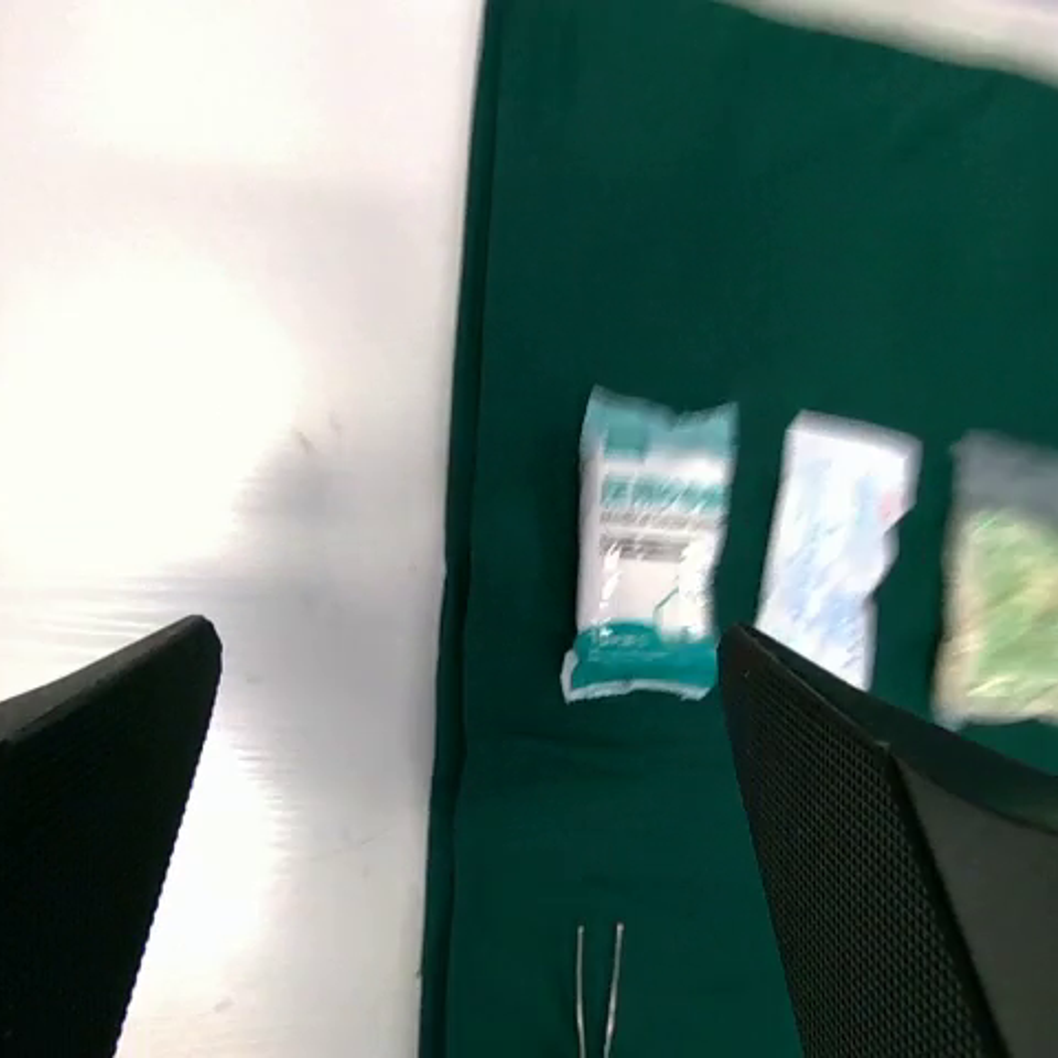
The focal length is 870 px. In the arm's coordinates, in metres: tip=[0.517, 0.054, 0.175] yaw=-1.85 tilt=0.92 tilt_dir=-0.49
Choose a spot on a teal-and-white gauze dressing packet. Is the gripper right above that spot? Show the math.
Teal-and-white gauze dressing packet: at (657, 463)
Going straight down, the gripper lands at: (373, 589)
Error right in the picture ≈ 0.094 m
Error up in the picture ≈ 0.043 m
Picture right, in the arm's axes = (cos(yaw), sin(yaw)) = (cos(-1.85), sin(-1.85)) = (-0.276, -0.961)
Picture up, in the arm's axes = (-sin(yaw), cos(yaw)) = (0.961, -0.276)
Move = error right × picture right + error up × picture up = 0.094 × (-0.276, -0.961) + 0.043 × (0.961, -0.276) = (0.015, -0.102) m
Target = tip + move = (0.517, 0.054) + (0.015, -0.102) = (0.532, -0.048) m
Distance to move = √(0.015² + (-0.102)²) = 0.103 m
Lined up (within 0.02 m)? 0.103 ≥ 0.02, so no
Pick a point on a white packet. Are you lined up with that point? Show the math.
White packet: at (847, 472)
Going straight down, the gripper lands at: (373, 589)
Error right in the picture ≈ 0.181 m
Error up in the picture ≈ 0.045 m
Picture right, in the arm's axes = (cos(yaw), sin(yaw)) = (cos(-1.85), sin(-1.85)) = (-0.276, -0.961)
Picture up, in the arm's axes = (-sin(yaw), cos(yaw)) = (0.961, -0.276)
Move = error right × picture right + error up × picture up = 0.181 × (-0.276, -0.961) + 0.045 × (0.961, -0.276) = (-0.007, -0.186) m
Target = tip + move = (0.517, 0.054) + (-0.007, -0.186) = (0.510, -0.132) m
Distance to move = √((-0.007)² + (-0.186)²) = 0.186 m
Lined up (within 0.02 m)? 0.186 ≥ 0.02, so no
